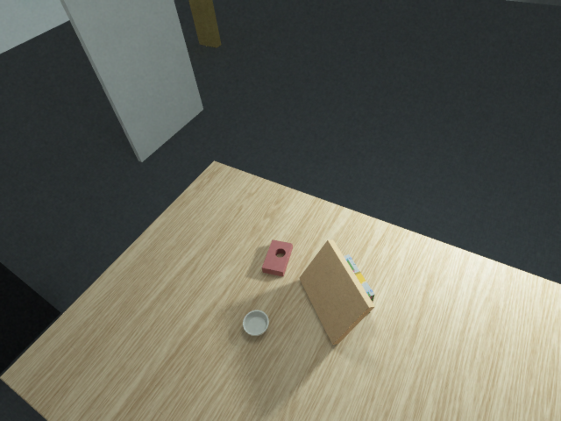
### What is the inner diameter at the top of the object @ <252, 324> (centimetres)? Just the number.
5

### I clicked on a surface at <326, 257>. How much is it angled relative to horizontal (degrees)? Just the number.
57

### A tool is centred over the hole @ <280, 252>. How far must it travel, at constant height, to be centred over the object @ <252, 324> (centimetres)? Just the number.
18

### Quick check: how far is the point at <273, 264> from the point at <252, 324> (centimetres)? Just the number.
14

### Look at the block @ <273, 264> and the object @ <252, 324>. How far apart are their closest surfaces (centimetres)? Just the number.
10

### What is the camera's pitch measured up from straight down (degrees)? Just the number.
41

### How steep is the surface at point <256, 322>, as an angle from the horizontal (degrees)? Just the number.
1

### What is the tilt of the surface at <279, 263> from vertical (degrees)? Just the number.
90

